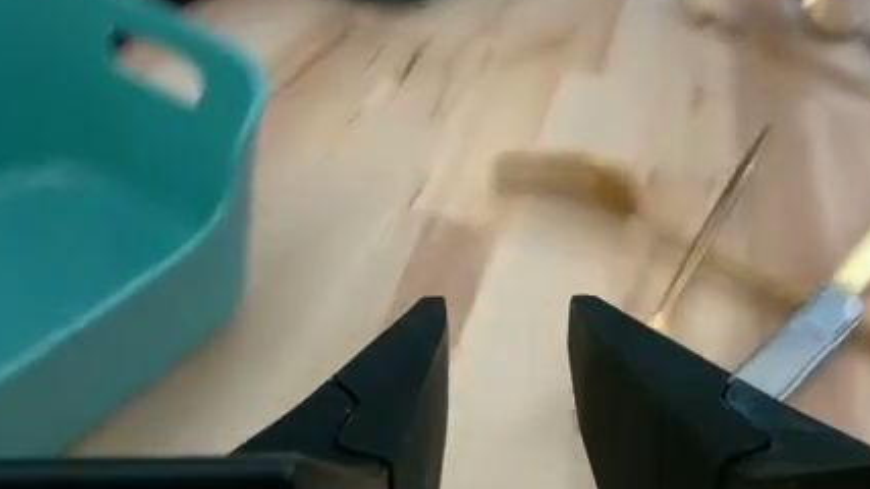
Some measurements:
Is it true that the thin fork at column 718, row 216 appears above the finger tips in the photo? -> Yep.
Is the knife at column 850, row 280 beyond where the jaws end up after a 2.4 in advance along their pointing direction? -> Yep.
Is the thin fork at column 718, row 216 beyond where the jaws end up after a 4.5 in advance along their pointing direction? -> Yep.
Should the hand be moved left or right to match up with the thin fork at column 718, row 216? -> Right.
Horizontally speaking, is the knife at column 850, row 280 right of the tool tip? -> Yep.
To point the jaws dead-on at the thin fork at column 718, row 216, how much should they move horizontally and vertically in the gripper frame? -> Right 4.0 in / down 1.6 in.
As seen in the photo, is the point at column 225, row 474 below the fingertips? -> Yep.
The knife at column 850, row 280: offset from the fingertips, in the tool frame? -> Right 5.3 in / down 1.9 in / forward 4.6 in.
